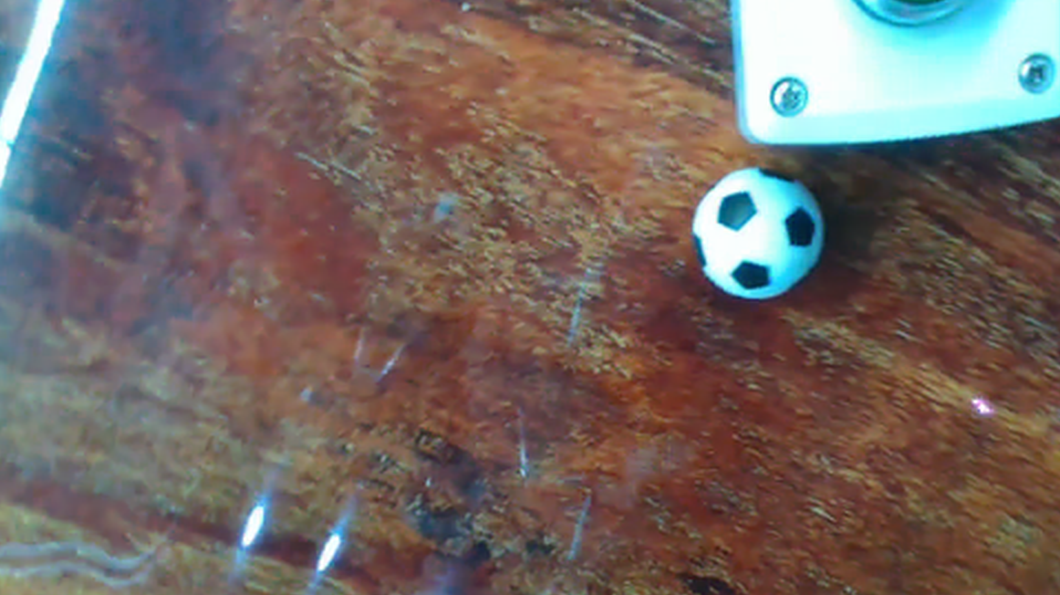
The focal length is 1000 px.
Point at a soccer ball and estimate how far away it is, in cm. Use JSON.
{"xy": [757, 226], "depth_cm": 25.8}
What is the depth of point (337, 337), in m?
0.30
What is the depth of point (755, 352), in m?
0.30
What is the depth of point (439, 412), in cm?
30.9
